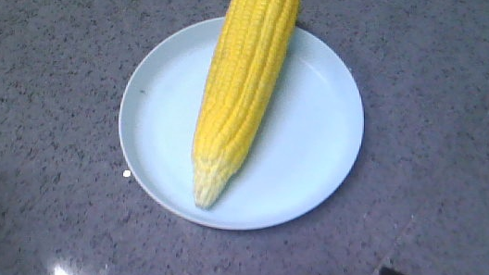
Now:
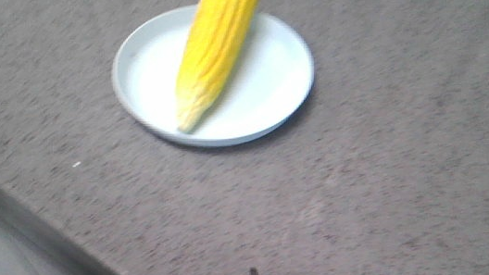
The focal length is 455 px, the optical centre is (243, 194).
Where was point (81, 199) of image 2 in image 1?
out of view
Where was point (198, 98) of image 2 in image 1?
[220, 171]
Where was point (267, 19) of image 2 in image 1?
[308, 34]
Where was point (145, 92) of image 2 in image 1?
[160, 142]
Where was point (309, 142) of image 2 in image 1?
[355, 216]
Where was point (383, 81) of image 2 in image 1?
[453, 123]
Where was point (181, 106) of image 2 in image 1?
[202, 178]
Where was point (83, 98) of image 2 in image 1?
[88, 150]
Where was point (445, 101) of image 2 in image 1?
out of view
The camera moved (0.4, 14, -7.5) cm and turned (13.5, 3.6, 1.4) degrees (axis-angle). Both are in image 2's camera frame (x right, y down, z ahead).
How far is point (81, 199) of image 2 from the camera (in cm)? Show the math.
In image 1: out of view, so can't triangulate
Depth: about 36.0 cm
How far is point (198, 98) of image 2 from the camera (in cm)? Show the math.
In image 1: (220, 171)
Lens distortion: small
With the camera's turn undone = (220, 171) rotated by (-13.5, -3.6, -1.4) degrees = (191, 280)
Parallax in y = 280 - 98 = 182 px
Pixels from centre = 280 - 194 = 86 px
Depth = (focal length * move down - pixels from centre * move ahead) / parallax = (455 * 14 - 86 * (-7.5)) / 182 = (6370 - (-645)) / 182 = 7015 / 182 = 38.5 cm
